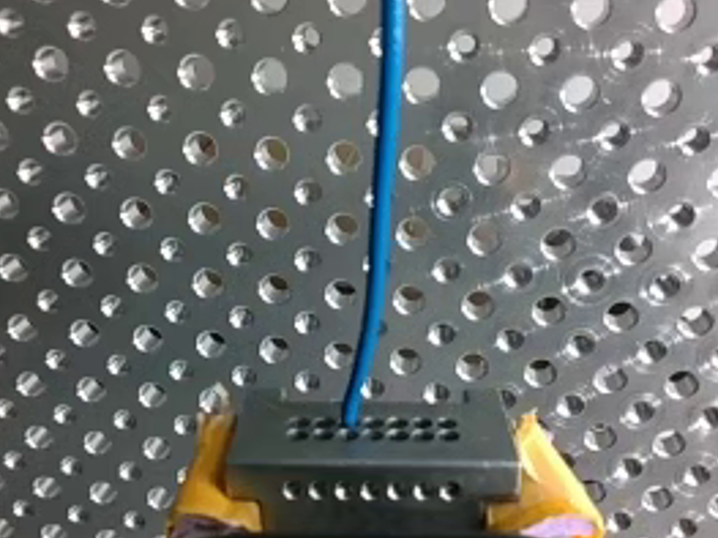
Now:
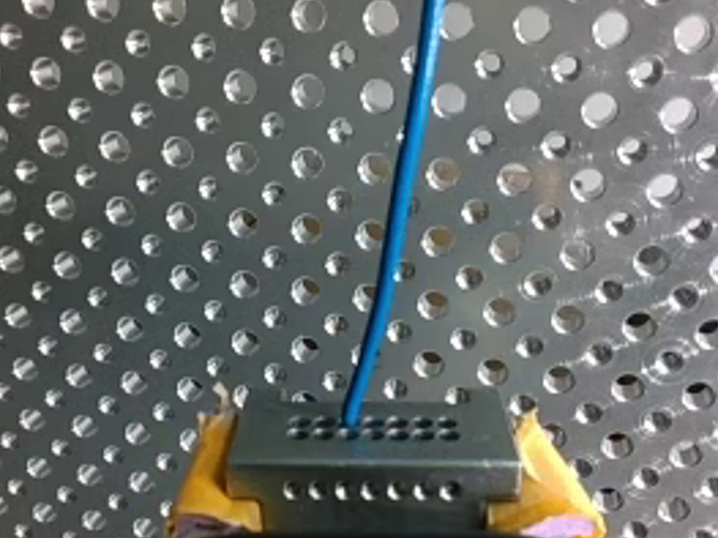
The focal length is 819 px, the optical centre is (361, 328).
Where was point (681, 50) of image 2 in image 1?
[662, 29]
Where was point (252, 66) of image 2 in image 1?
[209, 50]
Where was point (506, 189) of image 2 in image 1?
[483, 178]
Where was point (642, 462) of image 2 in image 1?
[625, 453]
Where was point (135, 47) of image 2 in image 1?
[78, 31]
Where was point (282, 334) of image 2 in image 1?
[250, 334]
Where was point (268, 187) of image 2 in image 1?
[231, 179]
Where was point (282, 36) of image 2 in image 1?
[240, 17]
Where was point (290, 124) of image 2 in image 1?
[251, 112]
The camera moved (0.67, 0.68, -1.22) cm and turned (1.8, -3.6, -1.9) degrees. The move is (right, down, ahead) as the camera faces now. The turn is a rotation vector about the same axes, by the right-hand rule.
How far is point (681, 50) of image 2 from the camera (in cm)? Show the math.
Match in image 1: (662, 29)
Lens distortion: small
Without the rotation = (662, 29) rotated by (-1.8, 3.6, 1.9) degrees = (728, 62)
Shift in x = 728 − 681 = 47 px
Pixels from centre = 728 − 361 = 367 px
Depth = (focal length × move right − pixels from centre × move ahead) ÷ shift = (819 × 0.67 − 367 × (-1.22)) ÷ 47 = (548.73 − (-447.74)) ÷ 47 = 996.47 ÷ 47 = 21.2 cm
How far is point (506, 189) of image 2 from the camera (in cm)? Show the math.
Match in image 1: (483, 178)
Lens distortion: small
Without the rotation = (483, 178) rotated by (-1.8, 3.6, 1.9) degrees = (540, 208)
Shift in x = 540 − 506 = 34 px
Pixels from centre = 540 − 361 = 179 px
Depth = (focal length × move right − pixels from centre × move ahead) ÷ shift = (819 × 0.67 − 179 × (-1.22)) ÷ 34 = (548.73 − (-218.38)) ÷ 34 = 767.11 ÷ 34 = 22.6 cm
